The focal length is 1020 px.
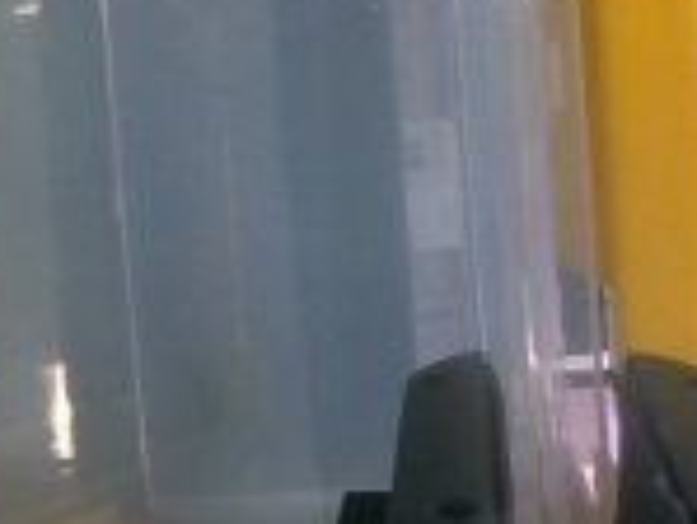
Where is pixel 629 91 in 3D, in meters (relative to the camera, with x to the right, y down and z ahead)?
(0.028, -0.017, 0.102)

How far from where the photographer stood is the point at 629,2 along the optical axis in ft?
0.349

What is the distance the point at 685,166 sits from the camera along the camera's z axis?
10.3cm

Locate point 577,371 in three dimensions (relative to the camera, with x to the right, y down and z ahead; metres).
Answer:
(0.020, 0.010, 0.086)

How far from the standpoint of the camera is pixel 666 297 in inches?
3.37

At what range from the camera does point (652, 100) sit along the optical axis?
10.1 centimetres

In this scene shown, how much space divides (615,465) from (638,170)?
1.13 inches

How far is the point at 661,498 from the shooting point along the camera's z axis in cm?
7.5

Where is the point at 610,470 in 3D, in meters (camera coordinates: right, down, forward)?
(0.023, 0.018, 0.085)

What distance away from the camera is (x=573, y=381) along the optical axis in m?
0.086

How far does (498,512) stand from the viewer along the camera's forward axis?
7.6 centimetres

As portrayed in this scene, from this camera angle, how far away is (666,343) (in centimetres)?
8.6

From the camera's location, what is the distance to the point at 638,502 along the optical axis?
80 mm
